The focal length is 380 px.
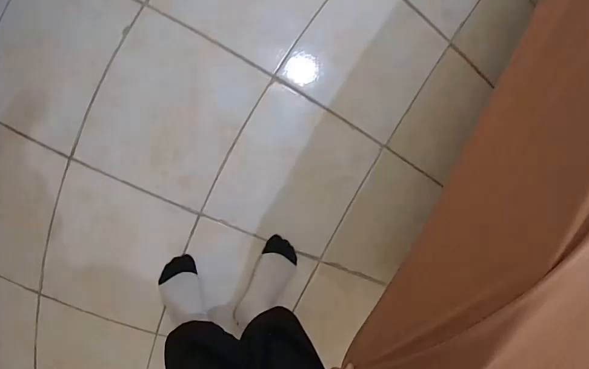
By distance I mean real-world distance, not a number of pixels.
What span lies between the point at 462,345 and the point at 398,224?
1.879 feet

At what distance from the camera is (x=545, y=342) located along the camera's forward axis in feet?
1.107

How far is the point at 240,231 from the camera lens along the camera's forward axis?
0.773 meters

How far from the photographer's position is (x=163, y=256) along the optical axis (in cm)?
72.7

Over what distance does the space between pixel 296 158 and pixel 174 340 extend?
1.479 ft

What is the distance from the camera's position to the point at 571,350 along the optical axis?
33.5cm

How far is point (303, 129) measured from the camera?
29.89 inches

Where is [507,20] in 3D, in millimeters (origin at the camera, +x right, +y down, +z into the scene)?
(517, -462, 805)

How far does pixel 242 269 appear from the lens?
780 millimetres

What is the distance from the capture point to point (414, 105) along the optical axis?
80.3 cm

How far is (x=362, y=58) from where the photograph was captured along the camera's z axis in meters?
0.753

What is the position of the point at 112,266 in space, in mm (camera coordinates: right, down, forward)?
(-398, 148, 716)

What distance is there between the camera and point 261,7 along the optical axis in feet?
2.149

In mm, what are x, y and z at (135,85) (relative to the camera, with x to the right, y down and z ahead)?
(-321, -196, 670)
